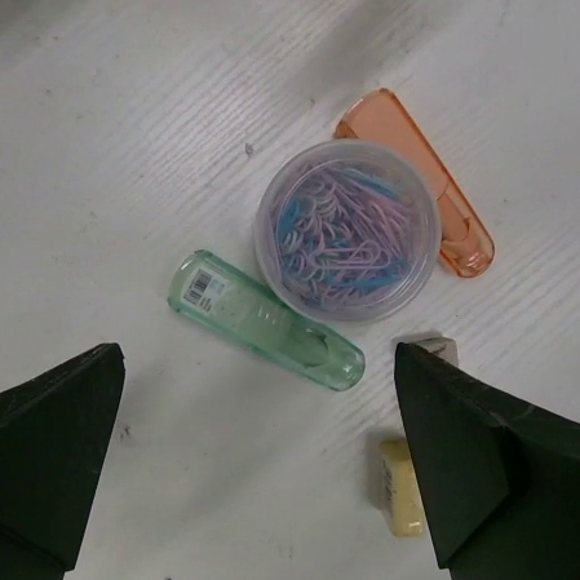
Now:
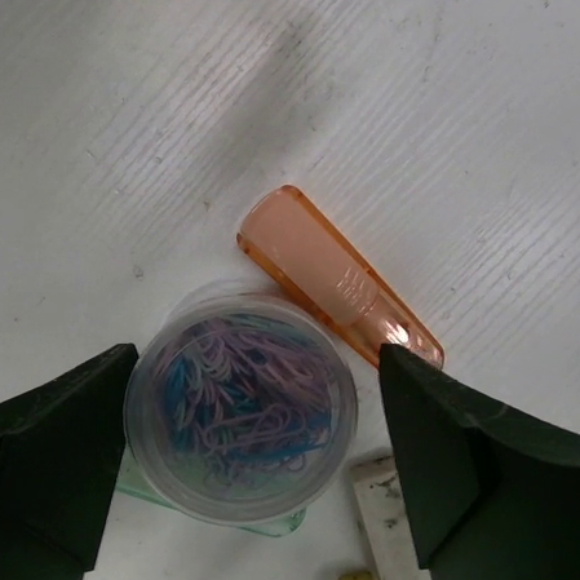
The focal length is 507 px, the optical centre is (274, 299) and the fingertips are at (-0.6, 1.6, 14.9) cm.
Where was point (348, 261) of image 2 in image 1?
[427, 158]
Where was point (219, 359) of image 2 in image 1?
[328, 199]
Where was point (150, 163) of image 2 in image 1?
[271, 61]
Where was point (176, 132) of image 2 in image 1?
[296, 38]
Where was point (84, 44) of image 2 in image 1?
out of view
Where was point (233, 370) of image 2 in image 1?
[337, 211]
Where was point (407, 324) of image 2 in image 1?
[468, 219]
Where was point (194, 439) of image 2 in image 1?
[300, 261]
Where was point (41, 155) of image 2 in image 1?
[183, 43]
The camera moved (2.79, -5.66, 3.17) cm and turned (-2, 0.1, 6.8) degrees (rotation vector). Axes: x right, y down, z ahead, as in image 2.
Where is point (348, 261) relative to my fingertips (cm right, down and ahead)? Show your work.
In image 1: (427, 158)
Lens distortion: small
Without the rotation = (427, 158) rotated by (2, -0.1, -6.8) degrees = (409, 122)
Disparity in y = 122 - 261 = -139 px
Pixels from centre = 122 - 299 = -177 px
Depth = (focal length * move down - pixels from centre * move ahead) / disparity = (507 * (-5.66) - (-177) * 3.17) / (-139) = (-2869.62 - (-561.09)) / (-139) = -2308.53 / (-139) = 16.6 cm
Right of the camera = (x - centre x) * depth / focal length = (348 - 274) * 16.6 / 507 = 2.4 cm
Down from the camera = (y - centre y) * depth / focal length = (261 - 299) * 16.6 / 507 = -1.2 cm
From the fingertips = (right, down, depth) - fingertips = (2.4, -1.2, 16.6) - (-0.6, 1.6, 14.9) = (3.0, -2.8, 1.7) cm
Would the fingertips close on that exact spot? no
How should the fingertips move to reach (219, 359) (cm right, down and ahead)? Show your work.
In image 1: (328, 199)
Lens distortion: small
Without the rotation = (328, 199) rotated by (2, -0.1, -6.8) degrees = (314, 175)
Disparity in y = 175 - 359 = -184 px
Pixels from centre = 175 - 299 = -124 px
Depth = (focal length * move down - pixels from centre * move ahead) / disparity = (507 * (-5.66) - (-124) * 3.17) / (-184) = (-2869.62 - (-393.08)) / (-184) = -2476.54 / (-184) = 13.5 cm
Right of the camera = (x - centre x) * depth / focal length = (219 - 274) * 13.5 / 507 = -1.5 cm
Down from the camera = (y - centre y) * depth / focal length = (359 - 299) * 13.5 / 507 = 1.6 cm
From the fingertips = (right, down, depth) - fingertips = (-1.5, 1.6, 13.5) - (-0.6, 1.6, 14.9) = (-0.9, 0.0, -1.4) cm
Would the fingertips close on that exact spot? maybe
